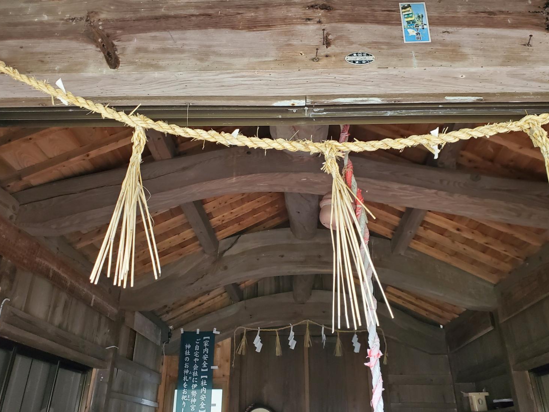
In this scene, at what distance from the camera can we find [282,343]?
5616mm

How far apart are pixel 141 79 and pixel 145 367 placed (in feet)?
13.8

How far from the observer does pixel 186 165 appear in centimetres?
281

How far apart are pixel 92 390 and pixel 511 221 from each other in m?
3.46

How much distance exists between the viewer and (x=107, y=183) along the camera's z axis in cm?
281

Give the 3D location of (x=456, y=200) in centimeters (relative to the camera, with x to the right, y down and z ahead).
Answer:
(112, -3, 267)

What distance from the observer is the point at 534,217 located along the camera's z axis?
2.65m

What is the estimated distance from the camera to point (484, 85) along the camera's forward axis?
1.31 meters

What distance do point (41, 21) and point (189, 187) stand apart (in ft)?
4.69

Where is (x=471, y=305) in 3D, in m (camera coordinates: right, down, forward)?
(1.78, 0.90, 3.92)

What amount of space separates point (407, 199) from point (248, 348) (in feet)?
12.0

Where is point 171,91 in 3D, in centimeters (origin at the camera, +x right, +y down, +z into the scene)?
(-31, -35, 134)

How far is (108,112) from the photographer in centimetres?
127

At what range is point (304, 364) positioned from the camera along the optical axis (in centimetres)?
550

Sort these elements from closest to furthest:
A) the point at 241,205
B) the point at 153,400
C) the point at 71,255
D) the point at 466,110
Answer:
the point at 466,110 → the point at 71,255 → the point at 241,205 → the point at 153,400

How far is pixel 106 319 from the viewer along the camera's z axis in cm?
388

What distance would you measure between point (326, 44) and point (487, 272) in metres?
3.29

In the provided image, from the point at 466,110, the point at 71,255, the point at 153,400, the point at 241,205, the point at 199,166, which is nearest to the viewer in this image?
the point at 466,110

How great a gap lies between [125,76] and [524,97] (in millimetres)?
1214

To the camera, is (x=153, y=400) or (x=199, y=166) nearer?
(x=199, y=166)

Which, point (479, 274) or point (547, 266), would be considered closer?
point (547, 266)

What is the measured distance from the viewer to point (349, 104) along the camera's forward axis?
1371mm
